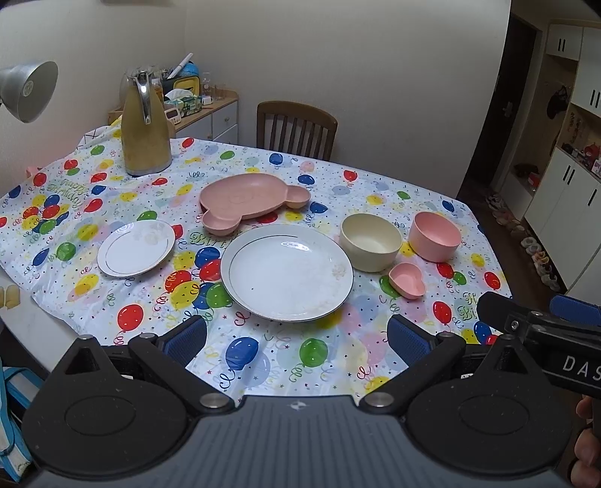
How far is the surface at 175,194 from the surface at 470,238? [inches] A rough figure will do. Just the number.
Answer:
28
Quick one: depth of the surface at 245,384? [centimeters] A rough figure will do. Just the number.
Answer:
31
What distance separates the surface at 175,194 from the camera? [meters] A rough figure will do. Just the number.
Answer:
0.59
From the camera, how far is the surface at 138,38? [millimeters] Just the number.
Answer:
803
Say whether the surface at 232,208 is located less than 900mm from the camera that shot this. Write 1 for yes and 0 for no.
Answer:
1
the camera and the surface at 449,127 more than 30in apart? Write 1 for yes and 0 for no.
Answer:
1
